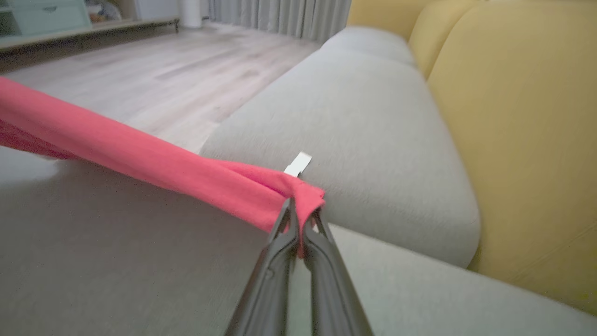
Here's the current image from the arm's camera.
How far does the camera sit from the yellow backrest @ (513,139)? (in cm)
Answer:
41.4
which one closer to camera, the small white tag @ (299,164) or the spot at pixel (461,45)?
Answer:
small white tag @ (299,164)
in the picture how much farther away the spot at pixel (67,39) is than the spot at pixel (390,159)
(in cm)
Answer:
133.8
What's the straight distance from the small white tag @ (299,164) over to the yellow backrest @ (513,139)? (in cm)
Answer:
40.1
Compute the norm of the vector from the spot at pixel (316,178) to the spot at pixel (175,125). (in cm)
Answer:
94.7
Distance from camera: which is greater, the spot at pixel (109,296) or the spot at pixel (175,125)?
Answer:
spot at pixel (175,125)
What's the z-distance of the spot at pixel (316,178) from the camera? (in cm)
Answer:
39.2
